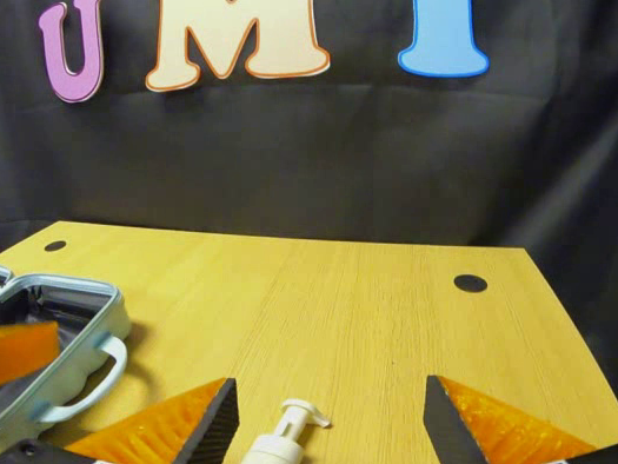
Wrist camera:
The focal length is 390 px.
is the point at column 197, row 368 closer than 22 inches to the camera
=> Yes.
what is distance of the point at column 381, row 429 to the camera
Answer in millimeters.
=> Close to 307 millimeters.
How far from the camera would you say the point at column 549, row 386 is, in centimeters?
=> Its depth is about 31.9 centimeters.
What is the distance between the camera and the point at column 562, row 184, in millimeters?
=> Looks like 599 millimeters.
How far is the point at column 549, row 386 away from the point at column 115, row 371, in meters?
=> roughly 0.458 meters
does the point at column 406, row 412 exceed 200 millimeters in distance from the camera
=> Yes.
